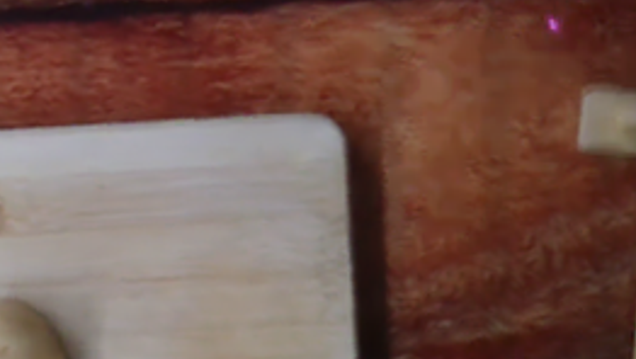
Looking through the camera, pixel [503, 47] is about 0.432 meters away.
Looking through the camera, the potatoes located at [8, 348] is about 0.369 meters away.
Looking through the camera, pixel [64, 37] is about 0.414 meters away.
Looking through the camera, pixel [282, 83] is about 0.423 meters away.
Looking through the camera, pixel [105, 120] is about 0.415 meters away.
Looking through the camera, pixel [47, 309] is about 0.393 meters away.
